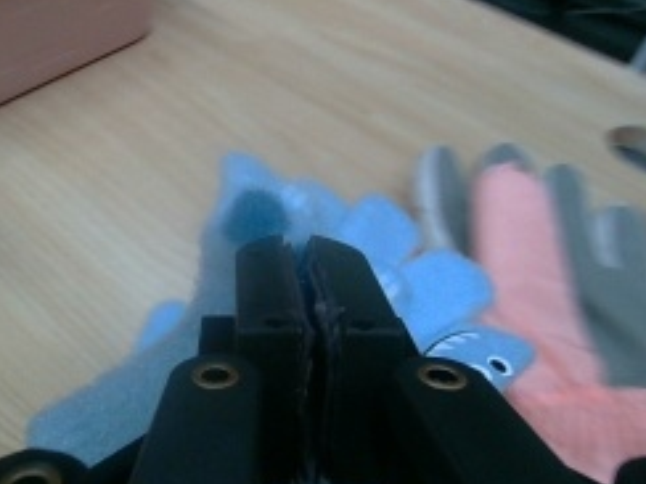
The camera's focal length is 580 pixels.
**depth of point (202, 1)
Use centimeters.**
43.7 centimetres

**whats closer to the camera point (398, 347) or point (382, 117)**
point (398, 347)

**point (382, 165) further than 20 centimetres from cam
Write 1 for yes and 0 for no.**
1

**Measure point (1, 11) to point (202, 1), straight line. Use centimeters.**
18.0 centimetres

